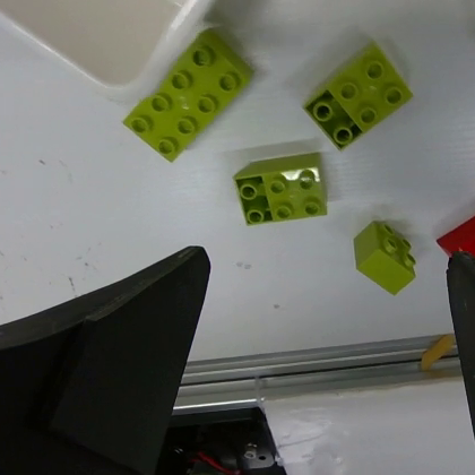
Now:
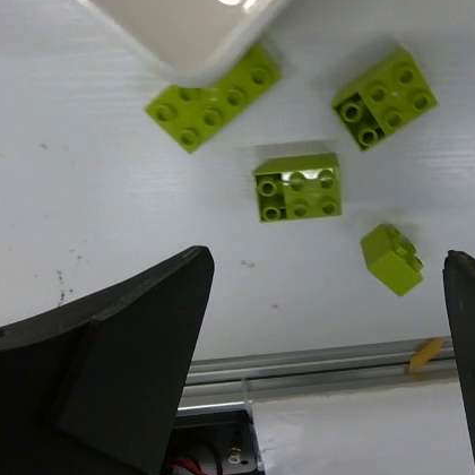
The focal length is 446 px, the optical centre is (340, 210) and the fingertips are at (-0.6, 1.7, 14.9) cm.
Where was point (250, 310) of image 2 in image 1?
[251, 310]
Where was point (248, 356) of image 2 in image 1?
[256, 355]
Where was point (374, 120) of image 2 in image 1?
[349, 117]
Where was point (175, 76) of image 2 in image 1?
[114, 92]
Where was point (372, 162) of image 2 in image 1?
[355, 159]
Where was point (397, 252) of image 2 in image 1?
[385, 250]
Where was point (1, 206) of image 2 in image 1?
[11, 219]
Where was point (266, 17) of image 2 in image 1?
[196, 16]
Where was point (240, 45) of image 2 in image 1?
[172, 51]
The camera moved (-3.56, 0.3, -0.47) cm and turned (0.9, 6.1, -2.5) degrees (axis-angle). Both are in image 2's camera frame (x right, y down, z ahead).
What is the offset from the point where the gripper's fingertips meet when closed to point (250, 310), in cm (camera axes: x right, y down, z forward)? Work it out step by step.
Match in image 1: (251, 310)
Lens distortion: small
With the camera's turn undone = (251, 310) rotated by (-0.9, -6.1, 2.5) degrees = (195, 315)
Parallax in x = 195 − 250 = -55 px
Pixels from centre = 195 − 340 = -145 px
Depth = (focal length × move right − pixels from centre × move ahead) ÷ parallax = (446 × (-3.56) − (-145) × (-0.47)) ÷ (-55) = (-1587.76 − 68.15) ÷ (-55) = -1655.91 ÷ (-55) = 30.1 cm
Right of the camera = (x − centre x) × depth ÷ focal length = (250 − 340) × 30.1 ÷ 446 = -6.1 cm
Down from the camera = (y − centre y) × depth ÷ focal length = (310 − 210) × 30.1 ÷ 446 = 6.7 cm
From the fingertips = (right, down, depth) − fingertips = (-6.1, 6.7, 30.1) − (-0.6, 1.7, 14.9) = (-5.5, 5.0, 15.2) cm
Between the fingers? no
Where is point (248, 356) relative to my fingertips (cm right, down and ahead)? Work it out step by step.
Match in image 1: (256, 355)
Lens distortion: small
With the camera's turn undone = (256, 355) rotated by (-0.9, -6.1, 2.5) degrees = (198, 362)
Parallax in x = 198 − 248 = -50 px
Pixels from centre = 198 − 340 = -142 px
Depth = (focal length × move right − pixels from centre × move ahead) ÷ parallax = (446 × (-3.56) − (-142) × (-0.47)) ÷ (-50) = (-1587.76 − 66.74) ÷ (-50) = -1654.5 ÷ (-50) = 33.1 cm
Right of the camera = (x − centre x) × depth ÷ focal length = (248 − 340) × 33.1 ÷ 446 = -6.8 cm
Down from the camera = (y − centre y) × depth ÷ focal length = (356 − 210) × 33.1 ÷ 446 = 10.8 cm
From the fingertips = (right, down, depth) − fingertips = (-6.8, 10.8, 33.1) − (-0.6, 1.7, 14.9) = (-6.2, 9.1, 18.2) cm
Between the fingers? no
